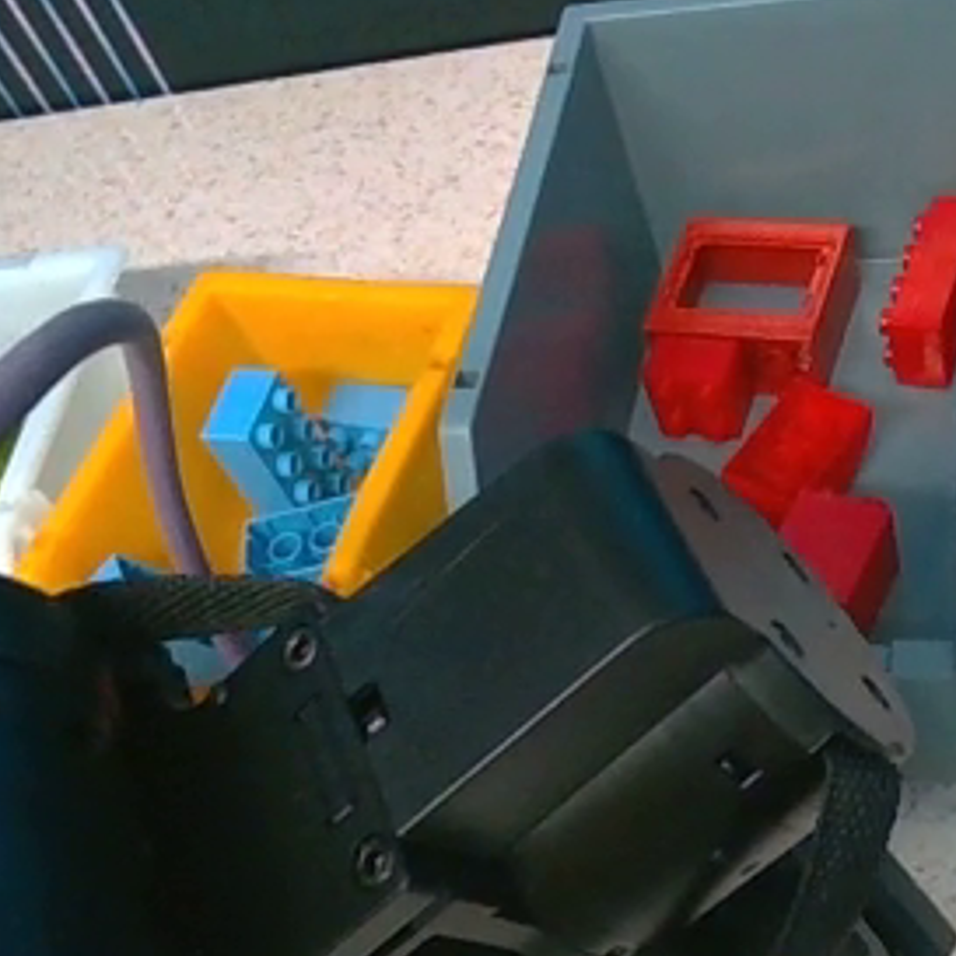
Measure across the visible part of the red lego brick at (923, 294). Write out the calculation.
Physical size: about 6.6 cm
Edges: (917, 383), (930, 205)
Size in pixels = sqrt((930 - 917)^2 + (383 - 205)^2) = 178 px
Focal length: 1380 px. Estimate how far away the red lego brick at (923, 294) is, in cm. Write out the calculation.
Depth = focal length * physical size / size in pixels = 1380 * 6.6 / 178 = 51.2 cm
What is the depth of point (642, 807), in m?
0.182
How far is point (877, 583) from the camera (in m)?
0.438
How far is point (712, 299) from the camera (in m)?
0.523
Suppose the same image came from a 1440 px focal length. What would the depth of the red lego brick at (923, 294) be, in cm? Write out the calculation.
Depth = focal length * physical size / size in pixels = 1440 * 6.6 / 178 = 53.4 cm
